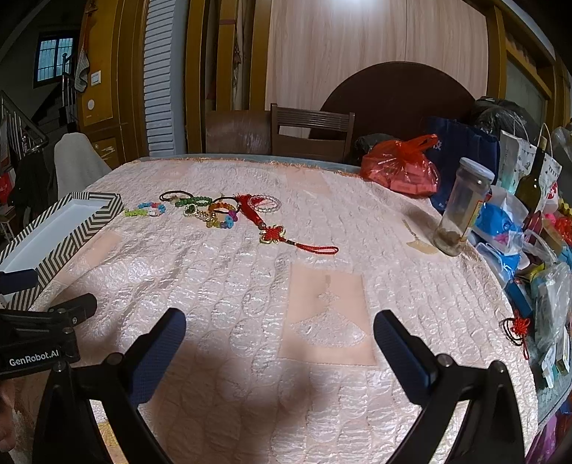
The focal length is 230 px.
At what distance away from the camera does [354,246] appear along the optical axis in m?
0.340

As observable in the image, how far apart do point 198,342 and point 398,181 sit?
0.565 meters

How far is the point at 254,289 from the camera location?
10.06 inches

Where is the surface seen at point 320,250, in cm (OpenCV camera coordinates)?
(5.1, 2.6, 32.8)

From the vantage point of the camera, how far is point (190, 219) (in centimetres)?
37.0

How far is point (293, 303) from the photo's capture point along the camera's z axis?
0.242m

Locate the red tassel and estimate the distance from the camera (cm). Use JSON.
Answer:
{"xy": [273, 229], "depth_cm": 36.2}

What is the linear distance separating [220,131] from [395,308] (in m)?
1.099

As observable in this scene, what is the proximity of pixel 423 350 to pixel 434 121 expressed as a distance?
28.09 inches

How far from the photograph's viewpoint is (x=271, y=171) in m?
0.577

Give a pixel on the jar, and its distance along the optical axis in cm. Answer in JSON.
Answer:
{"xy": [462, 206], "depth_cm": 30.7}

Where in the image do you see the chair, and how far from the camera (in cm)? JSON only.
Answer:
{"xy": [313, 146], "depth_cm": 98.2}

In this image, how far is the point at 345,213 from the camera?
0.427 m

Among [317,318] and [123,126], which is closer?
[317,318]

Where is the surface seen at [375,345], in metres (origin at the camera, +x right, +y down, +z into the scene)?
(0.094, 0.116, 0.201)

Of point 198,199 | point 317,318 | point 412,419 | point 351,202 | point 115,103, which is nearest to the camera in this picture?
point 412,419

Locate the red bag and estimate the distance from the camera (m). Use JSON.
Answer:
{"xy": [403, 166], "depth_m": 0.516}

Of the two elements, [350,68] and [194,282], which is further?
[350,68]

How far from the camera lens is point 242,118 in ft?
3.287

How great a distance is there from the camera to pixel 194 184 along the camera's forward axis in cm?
49.1

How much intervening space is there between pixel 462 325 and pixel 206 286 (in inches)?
13.29
